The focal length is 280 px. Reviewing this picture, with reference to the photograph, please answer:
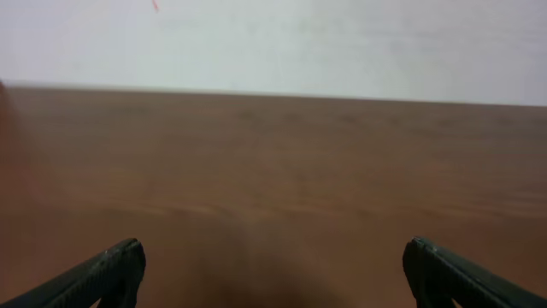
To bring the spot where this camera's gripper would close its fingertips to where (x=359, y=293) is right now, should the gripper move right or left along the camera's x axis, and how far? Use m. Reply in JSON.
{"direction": "right", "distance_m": 0.077}

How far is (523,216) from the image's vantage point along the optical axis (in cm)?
34.4

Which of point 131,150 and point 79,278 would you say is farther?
point 131,150

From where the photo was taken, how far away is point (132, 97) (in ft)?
1.759

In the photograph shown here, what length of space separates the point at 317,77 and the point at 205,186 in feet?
1.160

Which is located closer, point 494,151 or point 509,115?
point 494,151

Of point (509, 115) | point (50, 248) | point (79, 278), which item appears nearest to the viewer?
point (79, 278)

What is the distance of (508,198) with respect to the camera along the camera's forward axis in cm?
37.0

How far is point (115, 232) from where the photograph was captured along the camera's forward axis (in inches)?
11.18

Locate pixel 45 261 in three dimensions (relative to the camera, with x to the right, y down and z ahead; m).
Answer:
(-0.212, 0.098, 0.253)

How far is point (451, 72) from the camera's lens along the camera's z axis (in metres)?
0.583

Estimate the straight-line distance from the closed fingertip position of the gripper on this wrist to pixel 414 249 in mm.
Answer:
47

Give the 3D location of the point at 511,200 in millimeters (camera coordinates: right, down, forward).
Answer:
(315, 61, 367)

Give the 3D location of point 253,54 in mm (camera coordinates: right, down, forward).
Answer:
(-44, -199, 551)

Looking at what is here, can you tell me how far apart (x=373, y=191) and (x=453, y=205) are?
10.0cm

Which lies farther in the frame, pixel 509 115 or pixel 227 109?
pixel 509 115

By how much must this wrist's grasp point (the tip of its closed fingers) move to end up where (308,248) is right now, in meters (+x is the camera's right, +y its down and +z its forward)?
(0.034, 0.062, 0.189)

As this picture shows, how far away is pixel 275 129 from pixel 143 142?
0.210 meters

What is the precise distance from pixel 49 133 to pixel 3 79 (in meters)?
0.276

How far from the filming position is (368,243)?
0.968 feet

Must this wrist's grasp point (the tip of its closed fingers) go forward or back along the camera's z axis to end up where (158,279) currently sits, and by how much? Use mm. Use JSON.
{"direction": "forward", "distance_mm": 151}

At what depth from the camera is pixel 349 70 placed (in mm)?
575

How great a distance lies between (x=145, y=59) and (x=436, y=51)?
23.05 inches

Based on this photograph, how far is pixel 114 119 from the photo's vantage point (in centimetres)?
46.6

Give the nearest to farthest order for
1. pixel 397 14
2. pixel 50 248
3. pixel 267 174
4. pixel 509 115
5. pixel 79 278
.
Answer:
pixel 79 278
pixel 50 248
pixel 267 174
pixel 397 14
pixel 509 115

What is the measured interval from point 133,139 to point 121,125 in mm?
52

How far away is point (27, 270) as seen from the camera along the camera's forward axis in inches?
9.61
